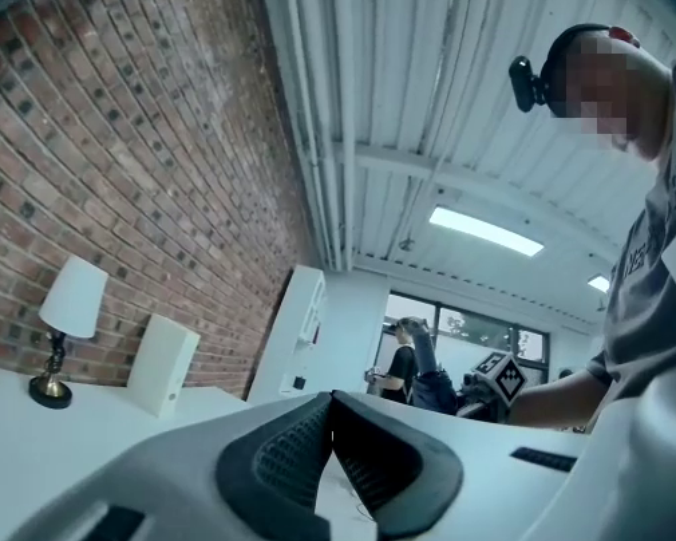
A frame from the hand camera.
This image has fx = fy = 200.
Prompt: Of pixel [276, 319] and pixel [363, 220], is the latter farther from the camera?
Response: yes

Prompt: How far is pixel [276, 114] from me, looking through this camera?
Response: 1.14m

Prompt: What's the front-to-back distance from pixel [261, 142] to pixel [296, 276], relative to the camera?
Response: 0.82m

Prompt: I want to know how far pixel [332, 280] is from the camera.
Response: 3.33m

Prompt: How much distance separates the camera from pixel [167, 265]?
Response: 0.67m

